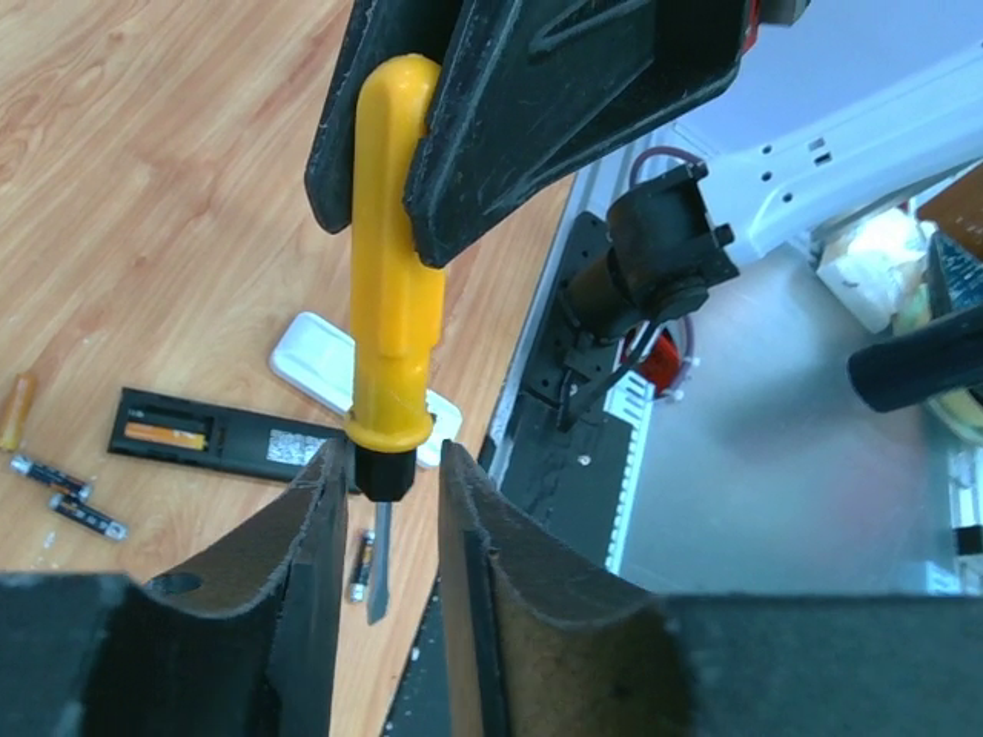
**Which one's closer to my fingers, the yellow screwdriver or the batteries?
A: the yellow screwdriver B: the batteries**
A

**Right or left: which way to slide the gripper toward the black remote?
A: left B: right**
A

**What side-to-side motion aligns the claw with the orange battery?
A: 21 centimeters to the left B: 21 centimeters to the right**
A

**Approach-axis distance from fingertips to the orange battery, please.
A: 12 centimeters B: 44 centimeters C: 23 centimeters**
A

